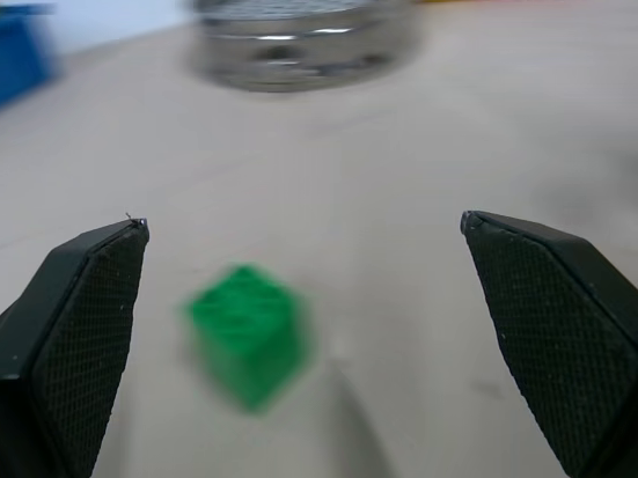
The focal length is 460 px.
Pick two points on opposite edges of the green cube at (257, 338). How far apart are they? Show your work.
Real size: about 4.1 cm
Edge pixels: (208, 287), (292, 375)
Size in pixels = sqrt((292 - 208)^2 + (375 - 287)^2) = 122 px
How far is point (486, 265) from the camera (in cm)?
9.3
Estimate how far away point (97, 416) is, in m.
0.073
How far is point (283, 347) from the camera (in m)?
0.143
